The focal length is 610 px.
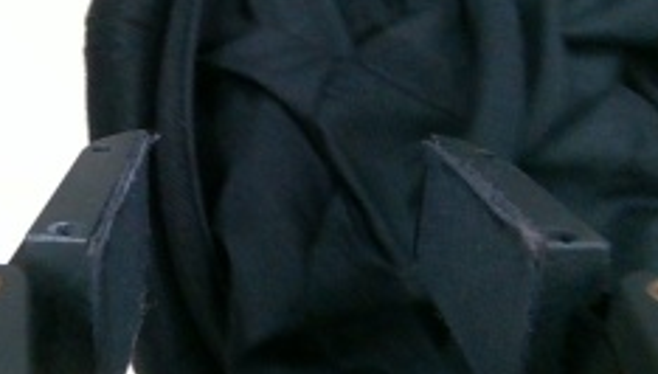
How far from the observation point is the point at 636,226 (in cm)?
16.2

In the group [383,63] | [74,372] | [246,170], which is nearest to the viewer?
[74,372]

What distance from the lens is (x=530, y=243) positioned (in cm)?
7.4

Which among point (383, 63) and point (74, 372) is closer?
point (74, 372)

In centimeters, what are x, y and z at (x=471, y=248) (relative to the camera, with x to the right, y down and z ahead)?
(1.8, 0.8, 8.7)

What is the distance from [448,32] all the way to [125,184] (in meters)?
0.114

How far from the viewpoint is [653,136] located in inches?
6.84

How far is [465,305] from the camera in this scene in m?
0.089

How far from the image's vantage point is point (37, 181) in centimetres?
16.7

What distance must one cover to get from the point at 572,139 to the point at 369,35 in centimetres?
5.7

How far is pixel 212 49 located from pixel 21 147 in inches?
2.69

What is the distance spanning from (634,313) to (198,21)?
0.105 meters

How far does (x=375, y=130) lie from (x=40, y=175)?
9.8 cm

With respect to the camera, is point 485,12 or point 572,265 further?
point 485,12

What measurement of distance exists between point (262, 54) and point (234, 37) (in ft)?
0.038

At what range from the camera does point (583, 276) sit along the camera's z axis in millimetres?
74

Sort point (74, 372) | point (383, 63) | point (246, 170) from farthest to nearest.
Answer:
point (383, 63), point (246, 170), point (74, 372)

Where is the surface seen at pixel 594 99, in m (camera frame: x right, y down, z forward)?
(0.069, -0.024, 0.174)

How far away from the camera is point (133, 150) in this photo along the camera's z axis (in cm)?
9.0

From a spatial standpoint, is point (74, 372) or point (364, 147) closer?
point (74, 372)

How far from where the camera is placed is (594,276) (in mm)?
74

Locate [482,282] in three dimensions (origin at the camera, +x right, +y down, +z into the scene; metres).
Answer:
(0.019, 0.012, 0.084)

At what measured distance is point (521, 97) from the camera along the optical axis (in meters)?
0.156
